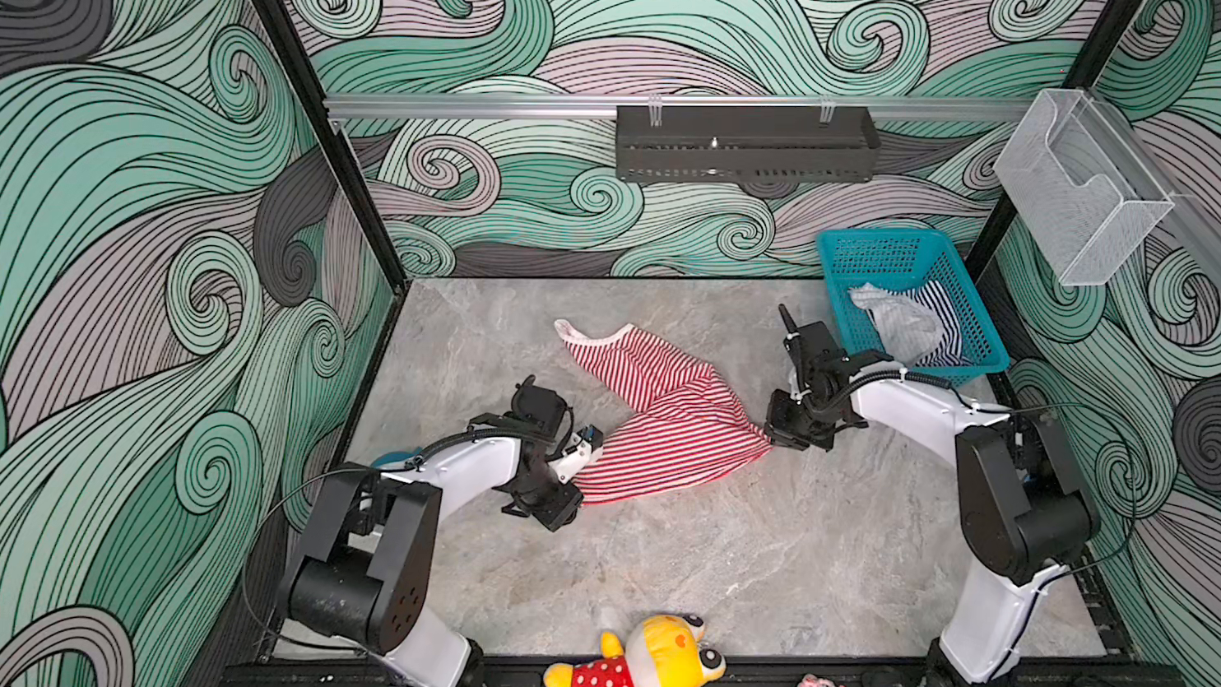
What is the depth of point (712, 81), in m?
0.95
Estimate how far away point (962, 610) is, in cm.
62.9
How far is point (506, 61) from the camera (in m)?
0.93
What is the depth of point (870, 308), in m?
1.16
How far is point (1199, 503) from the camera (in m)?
0.75
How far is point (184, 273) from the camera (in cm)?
71.6
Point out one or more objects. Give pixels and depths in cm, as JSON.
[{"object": "blue white striped tank top", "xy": [949, 353], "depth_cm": 104.6}, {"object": "black perforated metal shelf", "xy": [826, 141], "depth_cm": 97.0}, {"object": "yellow plush toy red dress", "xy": [664, 661], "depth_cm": 71.5}]
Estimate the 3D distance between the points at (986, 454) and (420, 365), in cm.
93.1
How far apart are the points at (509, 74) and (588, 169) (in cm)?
20.7
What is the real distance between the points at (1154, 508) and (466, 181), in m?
1.19
